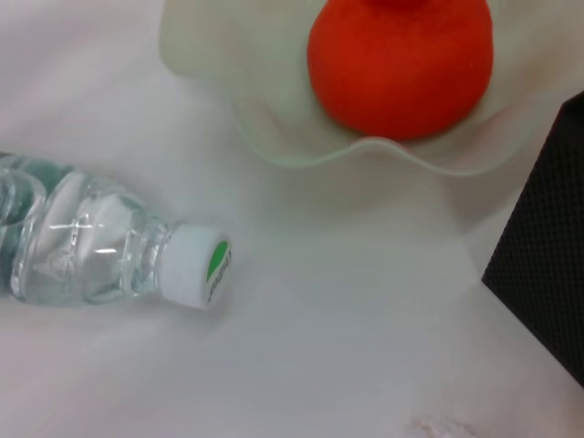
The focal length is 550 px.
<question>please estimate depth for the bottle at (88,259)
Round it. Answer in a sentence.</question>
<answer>The bottle at (88,259) sits 22 cm from the camera.</answer>
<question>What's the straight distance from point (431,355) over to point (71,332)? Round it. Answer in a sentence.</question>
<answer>In the real scene, point (431,355) and point (71,332) are separated by 15 cm, point to point.</answer>
